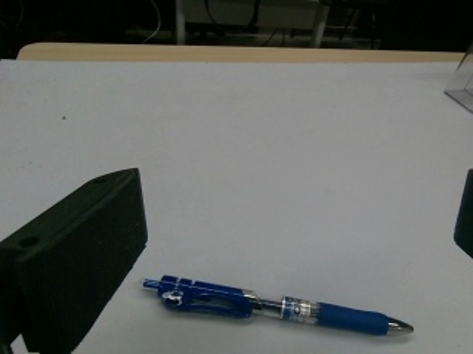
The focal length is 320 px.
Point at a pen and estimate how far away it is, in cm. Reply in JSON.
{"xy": [188, 295], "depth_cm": 17.1}
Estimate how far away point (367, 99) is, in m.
0.39
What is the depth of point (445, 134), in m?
0.36
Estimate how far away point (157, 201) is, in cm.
22.2
